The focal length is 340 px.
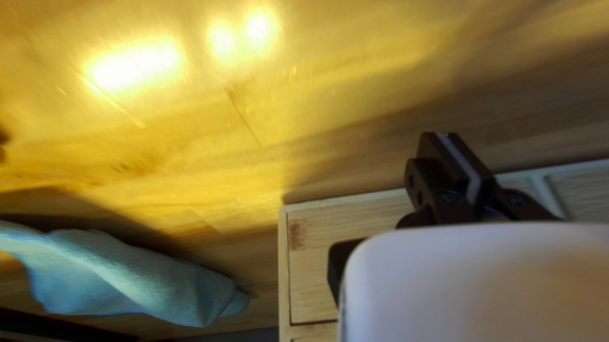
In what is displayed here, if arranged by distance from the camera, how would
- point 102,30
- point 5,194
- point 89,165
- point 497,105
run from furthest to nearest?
point 5,194
point 89,165
point 497,105
point 102,30

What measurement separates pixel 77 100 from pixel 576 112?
0.811 ft

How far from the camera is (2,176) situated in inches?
7.69

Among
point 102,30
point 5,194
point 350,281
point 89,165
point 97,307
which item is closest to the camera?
point 350,281

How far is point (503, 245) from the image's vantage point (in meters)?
0.072

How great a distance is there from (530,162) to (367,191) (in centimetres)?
10.2

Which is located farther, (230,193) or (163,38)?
(230,193)

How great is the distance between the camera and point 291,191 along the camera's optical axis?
0.223m

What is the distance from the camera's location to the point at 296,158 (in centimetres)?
19.4

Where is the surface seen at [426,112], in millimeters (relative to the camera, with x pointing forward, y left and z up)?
(169, -64, 26)

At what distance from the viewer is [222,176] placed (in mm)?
206

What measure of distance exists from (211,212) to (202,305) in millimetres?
117

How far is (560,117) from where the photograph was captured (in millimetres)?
177

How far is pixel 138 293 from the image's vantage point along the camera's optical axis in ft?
0.853

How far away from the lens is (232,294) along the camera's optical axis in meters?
0.348

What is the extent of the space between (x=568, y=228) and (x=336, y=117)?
0.356 feet

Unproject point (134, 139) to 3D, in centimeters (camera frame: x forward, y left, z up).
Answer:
(17.4, 8.7, 1.2)

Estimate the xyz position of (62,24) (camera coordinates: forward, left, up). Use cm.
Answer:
(12.2, 8.7, 5.1)

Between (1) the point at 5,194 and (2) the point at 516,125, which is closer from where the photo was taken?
(2) the point at 516,125

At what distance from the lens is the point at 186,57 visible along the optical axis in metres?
0.136

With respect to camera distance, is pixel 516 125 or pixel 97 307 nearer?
pixel 516 125

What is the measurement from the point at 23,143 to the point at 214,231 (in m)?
0.136

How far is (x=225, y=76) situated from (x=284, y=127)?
41 millimetres
